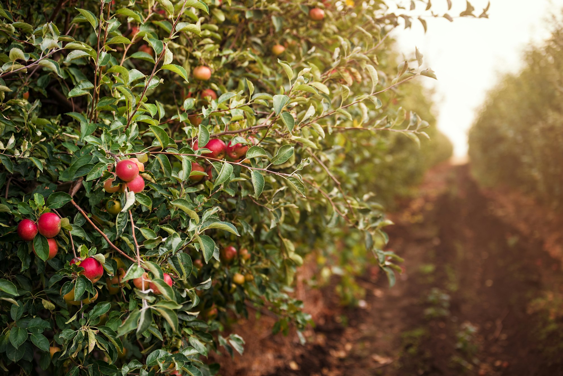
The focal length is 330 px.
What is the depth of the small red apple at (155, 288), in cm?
107.4
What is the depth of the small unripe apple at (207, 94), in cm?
176.7
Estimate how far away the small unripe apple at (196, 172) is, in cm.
146.1
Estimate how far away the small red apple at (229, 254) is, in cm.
174.5
